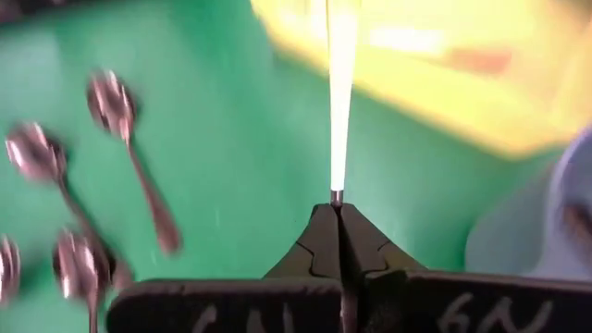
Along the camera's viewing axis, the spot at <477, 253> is 20 cm out.
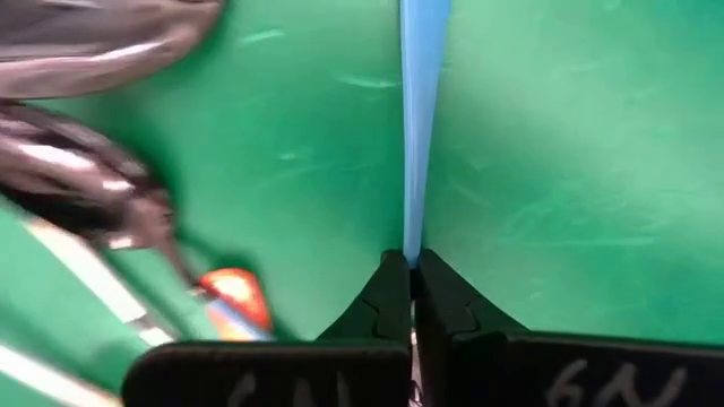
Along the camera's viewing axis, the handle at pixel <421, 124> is 10 cm out.
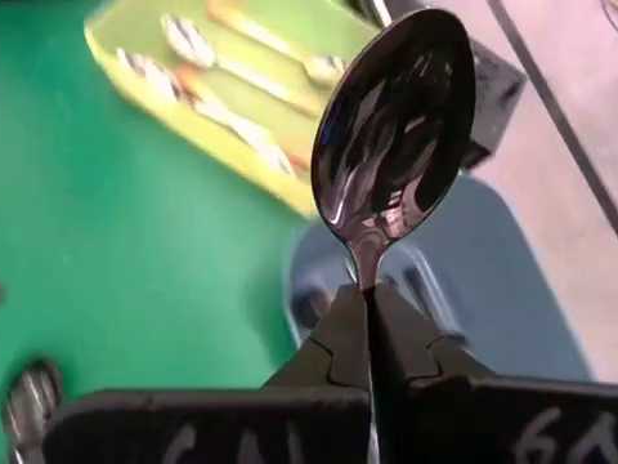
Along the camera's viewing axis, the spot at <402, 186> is 11 cm out.
